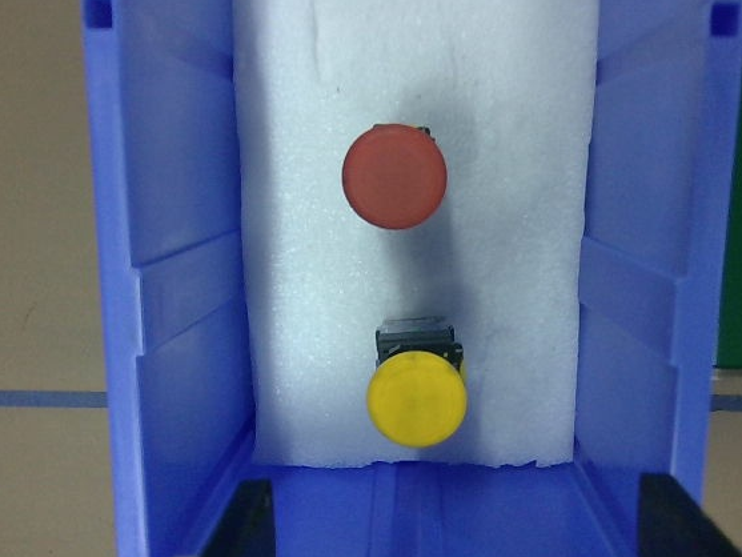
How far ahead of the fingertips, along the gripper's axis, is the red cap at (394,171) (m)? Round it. 0.07 m
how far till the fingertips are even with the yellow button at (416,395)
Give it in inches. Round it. 3 in
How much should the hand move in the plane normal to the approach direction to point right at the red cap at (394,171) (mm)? left 15 mm / up 87 mm
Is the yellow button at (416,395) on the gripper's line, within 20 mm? yes
